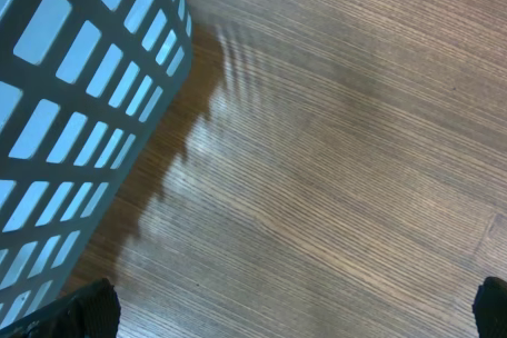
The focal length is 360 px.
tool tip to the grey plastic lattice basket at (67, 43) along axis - 7.6 centimetres.
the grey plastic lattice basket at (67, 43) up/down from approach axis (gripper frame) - Up: 5.5 centimetres.
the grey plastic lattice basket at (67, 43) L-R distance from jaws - Left: 9.0 centimetres.
